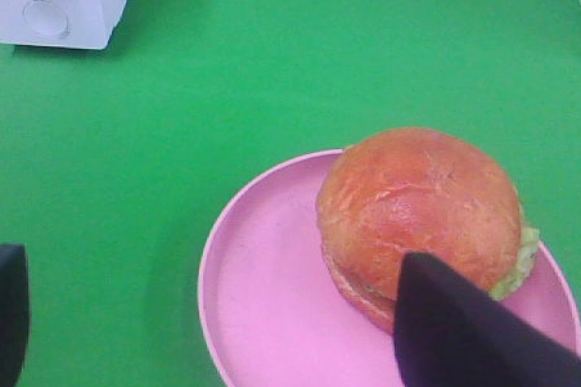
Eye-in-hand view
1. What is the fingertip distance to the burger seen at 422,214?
Approximately 22.5 centimetres.
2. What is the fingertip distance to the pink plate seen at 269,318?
Approximately 27.7 centimetres.
